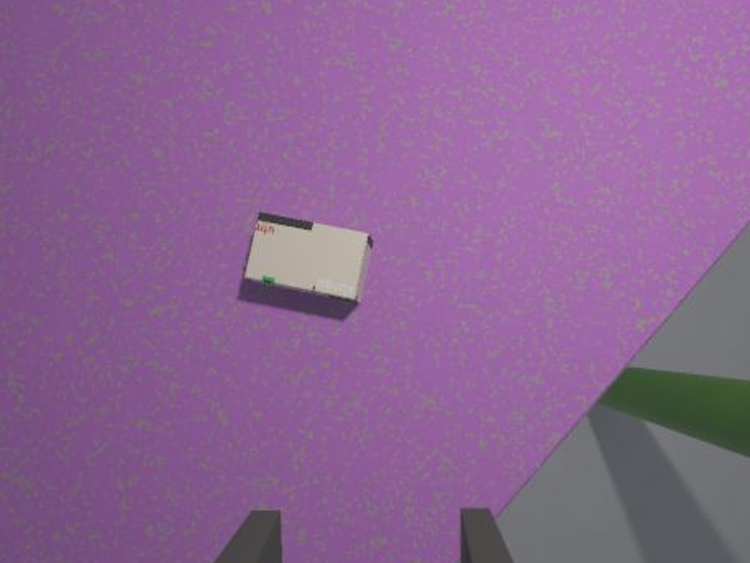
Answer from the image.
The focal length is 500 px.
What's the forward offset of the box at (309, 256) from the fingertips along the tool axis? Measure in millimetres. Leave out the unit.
150
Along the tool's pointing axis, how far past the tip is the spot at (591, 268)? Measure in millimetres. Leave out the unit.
165
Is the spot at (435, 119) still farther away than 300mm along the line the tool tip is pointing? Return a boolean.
false
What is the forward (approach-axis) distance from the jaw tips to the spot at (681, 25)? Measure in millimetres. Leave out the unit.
192
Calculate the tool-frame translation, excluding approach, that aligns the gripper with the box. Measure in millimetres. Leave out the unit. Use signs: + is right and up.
(-44, 75)
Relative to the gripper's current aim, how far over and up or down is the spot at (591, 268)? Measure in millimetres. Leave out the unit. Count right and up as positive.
(120, 68)
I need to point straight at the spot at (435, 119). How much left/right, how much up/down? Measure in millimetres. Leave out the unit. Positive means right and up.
(28, 159)
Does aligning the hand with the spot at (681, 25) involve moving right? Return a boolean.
true
